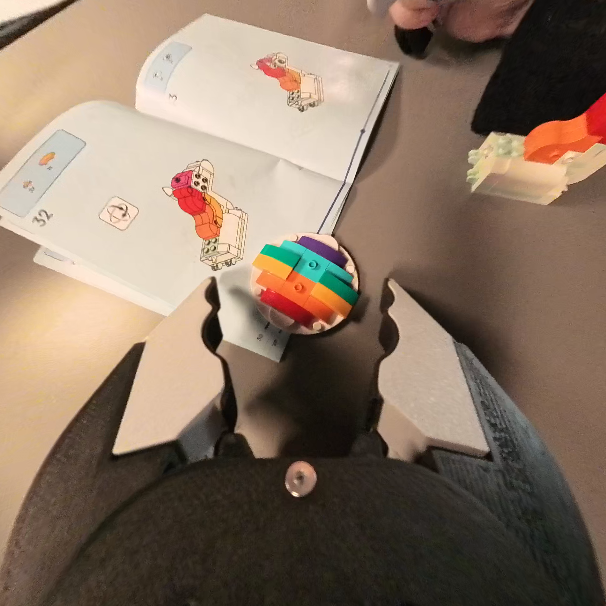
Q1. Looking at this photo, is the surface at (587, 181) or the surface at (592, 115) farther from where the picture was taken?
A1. The surface at (587, 181) sits farther back.

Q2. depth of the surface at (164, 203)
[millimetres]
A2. About 168 mm from the camera.

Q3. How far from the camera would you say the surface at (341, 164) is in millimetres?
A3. Estimated at 174 mm.

